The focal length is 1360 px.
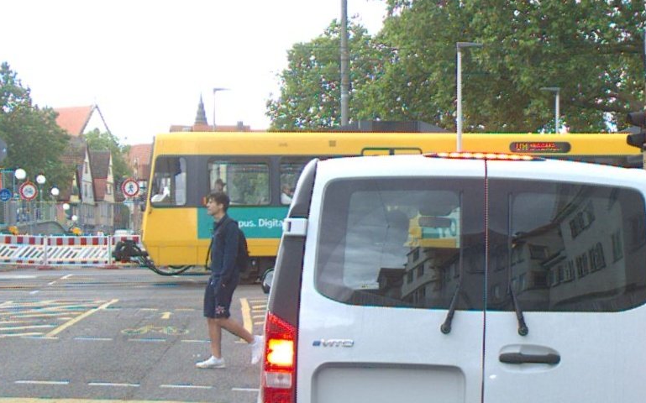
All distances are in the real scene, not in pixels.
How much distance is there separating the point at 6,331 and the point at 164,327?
228cm

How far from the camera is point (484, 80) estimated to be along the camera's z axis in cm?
4500

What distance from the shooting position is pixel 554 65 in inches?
1639

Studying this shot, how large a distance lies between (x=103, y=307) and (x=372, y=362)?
64.8 ft

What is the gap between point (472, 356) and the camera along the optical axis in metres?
5.39

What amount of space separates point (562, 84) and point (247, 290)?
29.7 metres

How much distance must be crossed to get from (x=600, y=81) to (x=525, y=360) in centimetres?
4618

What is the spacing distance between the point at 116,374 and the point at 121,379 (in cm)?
57

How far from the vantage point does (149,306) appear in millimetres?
25035

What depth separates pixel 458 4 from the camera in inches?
1731

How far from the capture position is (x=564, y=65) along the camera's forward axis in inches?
1647

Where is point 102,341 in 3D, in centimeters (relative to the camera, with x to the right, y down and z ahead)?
(-286, 174, 1779)

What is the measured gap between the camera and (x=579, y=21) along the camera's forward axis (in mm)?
42292

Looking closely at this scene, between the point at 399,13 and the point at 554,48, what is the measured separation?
6.05 m

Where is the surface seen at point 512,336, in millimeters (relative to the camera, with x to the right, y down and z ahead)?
(760, 514, 5385)

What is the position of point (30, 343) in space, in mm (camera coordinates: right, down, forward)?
(-3688, 1721, 17360)

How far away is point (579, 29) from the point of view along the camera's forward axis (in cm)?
4329

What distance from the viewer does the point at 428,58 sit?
166ft
